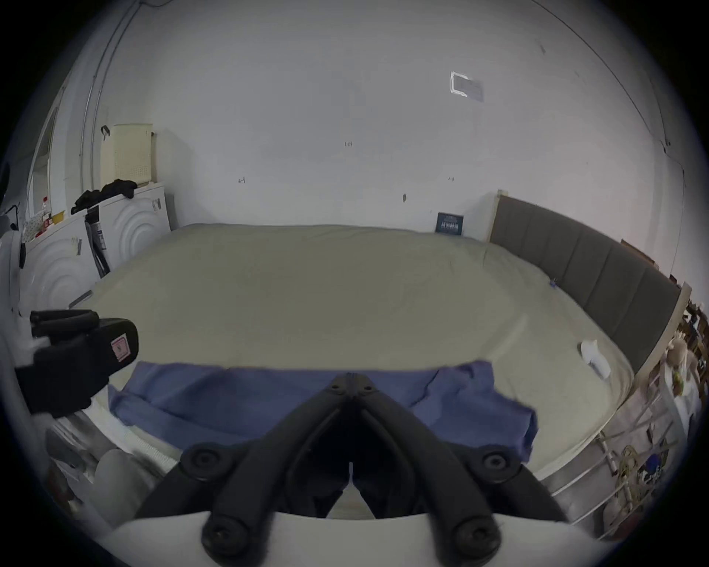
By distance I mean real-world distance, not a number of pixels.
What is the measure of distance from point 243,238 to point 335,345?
2.535ft

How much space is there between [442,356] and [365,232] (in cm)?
78.8

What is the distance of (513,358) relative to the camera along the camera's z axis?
33.8 centimetres

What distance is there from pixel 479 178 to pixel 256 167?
134.5 cm

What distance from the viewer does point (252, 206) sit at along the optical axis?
1.139m

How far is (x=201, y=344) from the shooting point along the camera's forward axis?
1.067ft

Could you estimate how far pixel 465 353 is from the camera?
359mm

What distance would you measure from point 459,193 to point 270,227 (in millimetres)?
1110

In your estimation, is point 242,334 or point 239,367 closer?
point 239,367

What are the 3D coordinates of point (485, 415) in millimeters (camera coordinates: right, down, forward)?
(175, 176, 209)

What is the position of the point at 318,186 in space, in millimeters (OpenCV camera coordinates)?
(-205, -548, 1095)

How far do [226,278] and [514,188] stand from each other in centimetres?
164.2

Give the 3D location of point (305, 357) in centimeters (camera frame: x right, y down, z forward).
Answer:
(-8.4, 12.5, 33.6)

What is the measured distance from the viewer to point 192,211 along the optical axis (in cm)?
113.3

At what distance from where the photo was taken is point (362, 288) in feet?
1.793

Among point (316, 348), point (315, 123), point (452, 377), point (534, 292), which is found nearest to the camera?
point (452, 377)

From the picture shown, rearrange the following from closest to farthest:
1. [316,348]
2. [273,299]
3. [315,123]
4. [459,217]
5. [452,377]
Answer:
[452,377], [316,348], [273,299], [315,123], [459,217]

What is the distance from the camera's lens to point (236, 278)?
1.793ft

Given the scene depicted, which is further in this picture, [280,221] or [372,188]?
[280,221]

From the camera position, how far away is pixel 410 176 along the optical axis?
1.060 meters

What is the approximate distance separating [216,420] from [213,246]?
0.790m

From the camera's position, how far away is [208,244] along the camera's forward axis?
79.1 centimetres

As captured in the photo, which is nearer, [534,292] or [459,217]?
[534,292]
